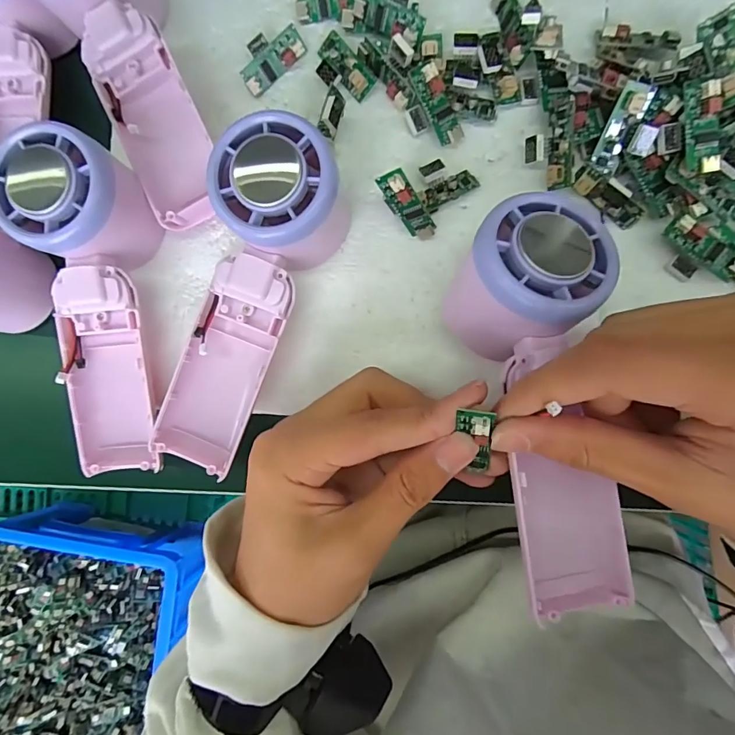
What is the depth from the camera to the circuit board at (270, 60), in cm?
23.5
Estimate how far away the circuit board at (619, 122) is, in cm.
20.9
